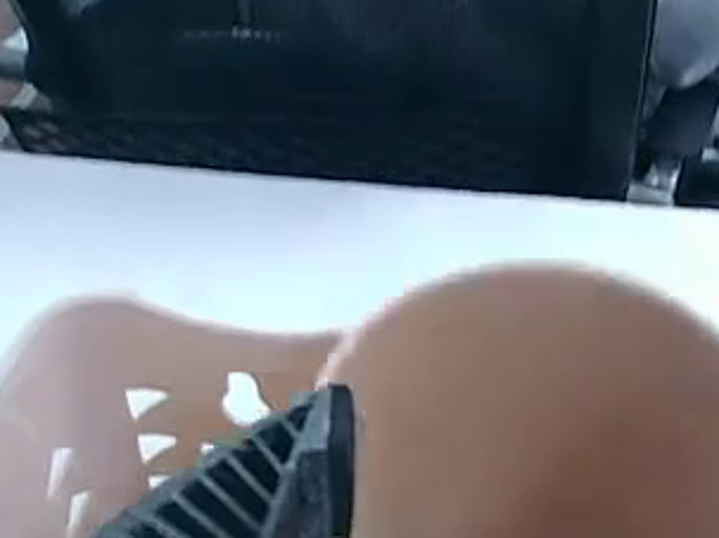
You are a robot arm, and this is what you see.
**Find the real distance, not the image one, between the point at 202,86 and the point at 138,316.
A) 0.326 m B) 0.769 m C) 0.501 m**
C) 0.501 m

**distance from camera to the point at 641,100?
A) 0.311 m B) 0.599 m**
B) 0.599 m

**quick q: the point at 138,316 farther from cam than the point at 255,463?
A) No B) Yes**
B) Yes

